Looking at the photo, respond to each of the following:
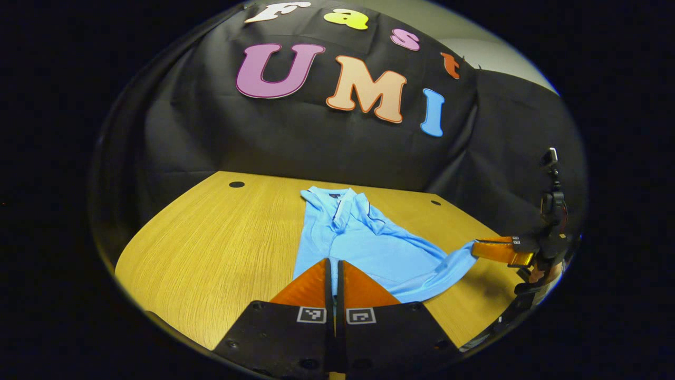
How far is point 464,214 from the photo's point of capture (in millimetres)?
588

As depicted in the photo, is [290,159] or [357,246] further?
[290,159]

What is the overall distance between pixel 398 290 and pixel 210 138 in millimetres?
749

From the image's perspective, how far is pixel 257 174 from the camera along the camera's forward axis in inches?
23.57

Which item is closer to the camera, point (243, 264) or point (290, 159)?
point (243, 264)

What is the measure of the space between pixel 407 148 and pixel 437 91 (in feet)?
1.332

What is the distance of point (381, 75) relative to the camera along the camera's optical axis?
0.506 meters

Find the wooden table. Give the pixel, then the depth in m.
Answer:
(222, 237), 0.245 m

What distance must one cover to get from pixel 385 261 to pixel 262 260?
20.8 centimetres

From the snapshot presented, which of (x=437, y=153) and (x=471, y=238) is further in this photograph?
(x=437, y=153)

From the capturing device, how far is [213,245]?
0.720ft

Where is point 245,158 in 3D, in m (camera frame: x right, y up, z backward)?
(-0.349, 0.153, -0.559)

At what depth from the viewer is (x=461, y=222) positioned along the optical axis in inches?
19.20

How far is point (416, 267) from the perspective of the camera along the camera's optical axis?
25.7 centimetres

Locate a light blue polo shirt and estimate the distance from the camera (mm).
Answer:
(369,243), 319 mm

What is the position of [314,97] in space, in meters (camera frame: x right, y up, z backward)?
(-0.084, 0.394, -0.513)

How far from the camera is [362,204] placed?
455 mm

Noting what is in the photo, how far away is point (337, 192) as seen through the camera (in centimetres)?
55.4

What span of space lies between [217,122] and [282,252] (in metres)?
0.584
